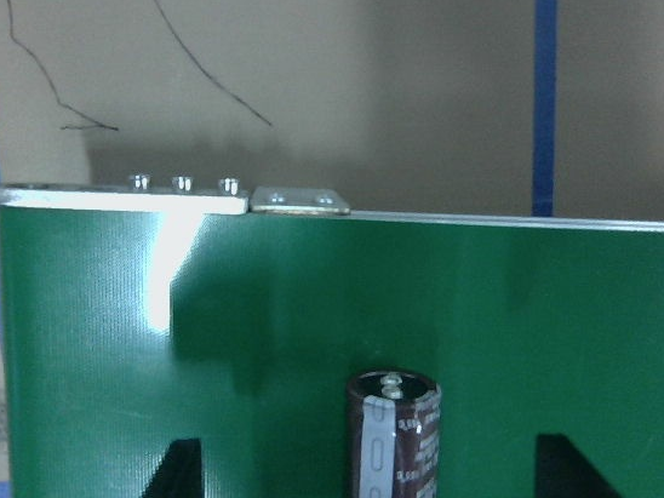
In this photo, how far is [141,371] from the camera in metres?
0.186

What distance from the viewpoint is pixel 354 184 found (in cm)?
24.9

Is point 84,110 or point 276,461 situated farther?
point 84,110

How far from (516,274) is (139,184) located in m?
0.130

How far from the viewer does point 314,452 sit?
19.6 centimetres

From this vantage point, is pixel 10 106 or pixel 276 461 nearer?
pixel 276 461

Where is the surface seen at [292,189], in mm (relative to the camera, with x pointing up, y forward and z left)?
(26, 244, 17)

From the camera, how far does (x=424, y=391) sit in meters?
0.176

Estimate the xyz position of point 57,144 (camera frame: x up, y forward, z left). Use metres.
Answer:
(0.044, 0.236, 0.117)

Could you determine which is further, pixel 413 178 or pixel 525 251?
pixel 413 178

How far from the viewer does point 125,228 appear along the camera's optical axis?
0.581 ft

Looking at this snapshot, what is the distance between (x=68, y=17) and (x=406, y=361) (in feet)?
0.634

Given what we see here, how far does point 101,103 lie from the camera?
0.235 meters

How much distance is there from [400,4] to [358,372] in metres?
0.155

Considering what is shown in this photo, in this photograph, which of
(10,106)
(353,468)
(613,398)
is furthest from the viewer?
(10,106)

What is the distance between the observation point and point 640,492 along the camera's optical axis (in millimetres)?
212

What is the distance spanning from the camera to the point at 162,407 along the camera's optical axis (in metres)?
0.189

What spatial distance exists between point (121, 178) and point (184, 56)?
59mm

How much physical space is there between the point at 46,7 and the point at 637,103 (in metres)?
0.259

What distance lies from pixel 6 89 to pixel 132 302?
0.120 m

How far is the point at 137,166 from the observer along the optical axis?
241 millimetres

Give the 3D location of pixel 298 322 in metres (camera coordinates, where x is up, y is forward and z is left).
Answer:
(-0.025, 0.189, 0.011)

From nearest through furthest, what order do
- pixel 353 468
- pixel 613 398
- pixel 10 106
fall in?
1. pixel 353 468
2. pixel 613 398
3. pixel 10 106
